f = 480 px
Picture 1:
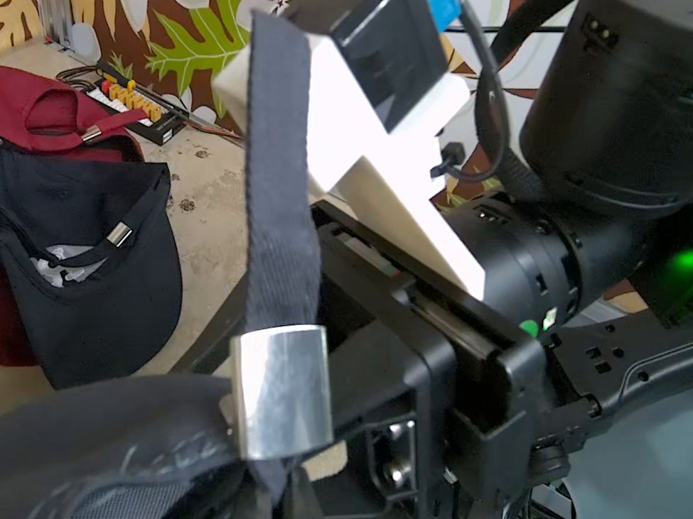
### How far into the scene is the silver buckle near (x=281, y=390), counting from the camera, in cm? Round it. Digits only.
9

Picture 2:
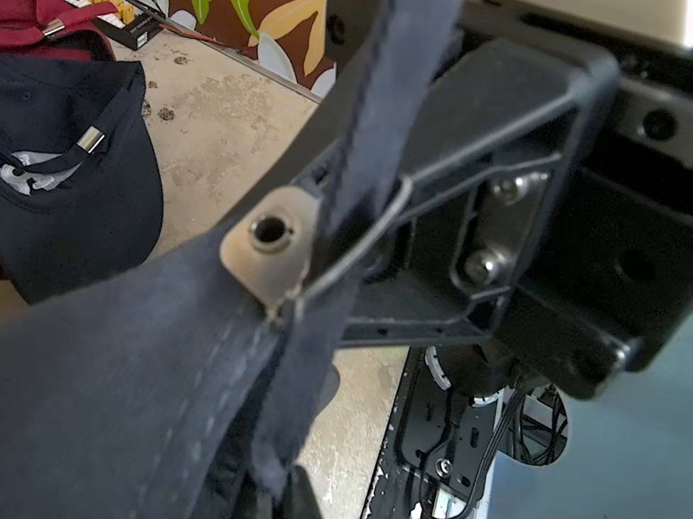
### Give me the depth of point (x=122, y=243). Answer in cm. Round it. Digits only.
38

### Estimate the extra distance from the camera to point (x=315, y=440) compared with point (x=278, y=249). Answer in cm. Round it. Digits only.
30

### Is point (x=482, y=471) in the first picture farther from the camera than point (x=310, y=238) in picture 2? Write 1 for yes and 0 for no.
1

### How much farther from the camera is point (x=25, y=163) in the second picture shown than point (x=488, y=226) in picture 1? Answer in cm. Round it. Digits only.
17

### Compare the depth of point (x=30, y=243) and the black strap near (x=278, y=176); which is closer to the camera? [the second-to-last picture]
black strap near (x=278, y=176)

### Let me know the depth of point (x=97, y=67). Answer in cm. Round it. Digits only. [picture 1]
62

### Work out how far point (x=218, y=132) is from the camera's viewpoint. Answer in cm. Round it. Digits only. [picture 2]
52

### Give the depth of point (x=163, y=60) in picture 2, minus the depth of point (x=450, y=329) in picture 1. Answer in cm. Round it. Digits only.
40

